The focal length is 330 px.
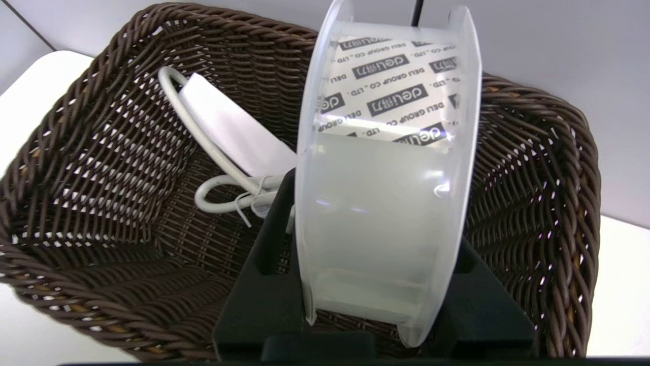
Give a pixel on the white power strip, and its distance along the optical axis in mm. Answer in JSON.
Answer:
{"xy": [228, 126], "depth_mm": 215}

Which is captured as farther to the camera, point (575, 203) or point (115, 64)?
point (115, 64)

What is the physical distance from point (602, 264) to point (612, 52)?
6.97 inches

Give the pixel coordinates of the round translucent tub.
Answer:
(385,204)

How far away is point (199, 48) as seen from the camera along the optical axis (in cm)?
24.2

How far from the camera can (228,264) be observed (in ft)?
0.807

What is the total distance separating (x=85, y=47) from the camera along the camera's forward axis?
36.1 centimetres

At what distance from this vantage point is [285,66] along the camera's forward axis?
228 millimetres

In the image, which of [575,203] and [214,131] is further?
[214,131]

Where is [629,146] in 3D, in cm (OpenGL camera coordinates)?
(18.3, 2.3, -19.5)

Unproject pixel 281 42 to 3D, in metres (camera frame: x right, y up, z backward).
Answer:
(-0.028, 0.092, -0.211)

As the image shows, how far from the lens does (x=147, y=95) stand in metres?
0.235

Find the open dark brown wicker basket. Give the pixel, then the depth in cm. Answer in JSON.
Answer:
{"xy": [101, 168], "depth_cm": 21.8}

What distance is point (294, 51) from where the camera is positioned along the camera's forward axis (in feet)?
0.700

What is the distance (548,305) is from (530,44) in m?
0.126

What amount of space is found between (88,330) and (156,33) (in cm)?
19.2

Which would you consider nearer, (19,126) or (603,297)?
(603,297)

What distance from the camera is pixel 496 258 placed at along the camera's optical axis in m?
0.197

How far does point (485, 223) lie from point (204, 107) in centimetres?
20.5

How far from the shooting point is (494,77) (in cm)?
18.5
